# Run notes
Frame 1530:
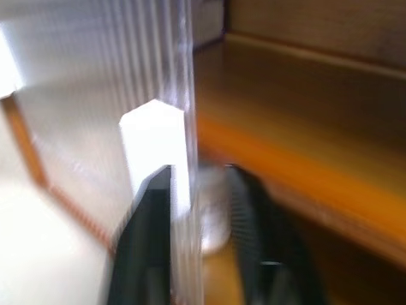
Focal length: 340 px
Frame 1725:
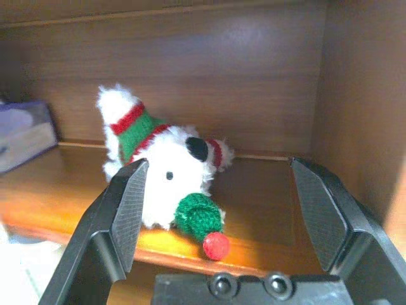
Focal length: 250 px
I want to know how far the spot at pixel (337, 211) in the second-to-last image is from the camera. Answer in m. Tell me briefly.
0.143 m.

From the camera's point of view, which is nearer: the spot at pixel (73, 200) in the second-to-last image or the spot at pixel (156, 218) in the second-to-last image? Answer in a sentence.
That would be the spot at pixel (156, 218) in the second-to-last image.

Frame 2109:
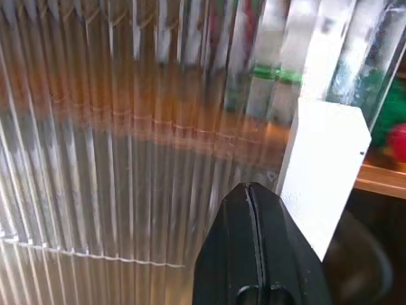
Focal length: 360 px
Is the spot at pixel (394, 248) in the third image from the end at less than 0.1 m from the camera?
no

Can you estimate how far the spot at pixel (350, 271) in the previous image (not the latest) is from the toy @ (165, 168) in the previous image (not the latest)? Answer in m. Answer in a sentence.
It comes to 0.145 m.

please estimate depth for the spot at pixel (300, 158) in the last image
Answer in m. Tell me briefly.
Estimated at 0.100 m.

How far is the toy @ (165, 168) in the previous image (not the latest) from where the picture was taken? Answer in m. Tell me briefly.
0.199 m or so.

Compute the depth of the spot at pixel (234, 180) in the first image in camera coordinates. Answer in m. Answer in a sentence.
That's 0.104 m.

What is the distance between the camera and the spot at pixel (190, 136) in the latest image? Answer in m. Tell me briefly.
About 0.137 m from the camera.

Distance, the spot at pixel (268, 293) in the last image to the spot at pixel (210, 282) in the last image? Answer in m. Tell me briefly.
About 0.011 m, straight-line.

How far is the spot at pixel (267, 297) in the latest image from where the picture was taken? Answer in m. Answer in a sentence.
Its depth is about 0.068 m.

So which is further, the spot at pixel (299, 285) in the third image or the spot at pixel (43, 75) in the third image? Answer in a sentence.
I think the spot at pixel (43, 75) in the third image.

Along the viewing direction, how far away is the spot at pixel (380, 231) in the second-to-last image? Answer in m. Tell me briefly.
Close to 0.071 m.

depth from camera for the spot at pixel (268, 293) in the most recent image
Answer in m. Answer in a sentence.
That's 0.068 m.

